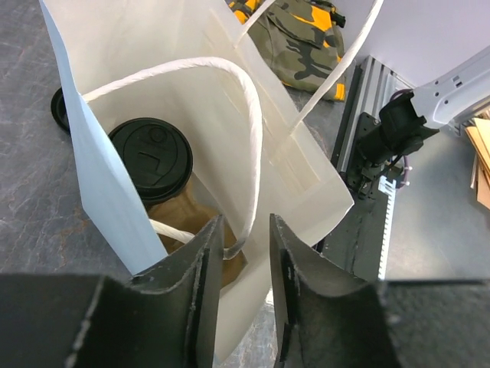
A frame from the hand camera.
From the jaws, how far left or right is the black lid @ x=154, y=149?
Taken left-right from the claw, the black lid @ x=154, y=149 is located 9.0 cm to the left.
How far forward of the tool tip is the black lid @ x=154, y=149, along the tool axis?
Along the gripper's pointing direction, the black lid @ x=154, y=149 lies ahead of the fingertips by 13.1 cm.
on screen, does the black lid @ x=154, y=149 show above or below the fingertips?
The black lid @ x=154, y=149 appears above the fingertips in the picture.
